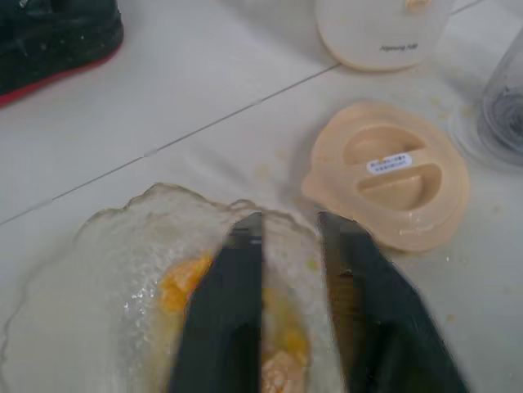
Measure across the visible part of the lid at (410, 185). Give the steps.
Physical size ≈ 13.5 cm
Edge pixels: (323, 130), (461, 218)
Apparent size = √((461 - 323)² + (218 - 130)²) = 164 px
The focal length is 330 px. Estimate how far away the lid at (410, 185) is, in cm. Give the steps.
Distance from the camera = focal length × physical size / apparent size = 330 × 13.5 / 164 = 27.2 cm
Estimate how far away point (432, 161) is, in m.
0.272
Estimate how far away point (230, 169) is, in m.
0.297
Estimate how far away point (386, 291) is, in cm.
6.6
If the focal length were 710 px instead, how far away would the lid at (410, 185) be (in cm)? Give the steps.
Distance from the camera = focal length × physical size / apparent size = 710 × 13.5 / 164 = 58.4 cm
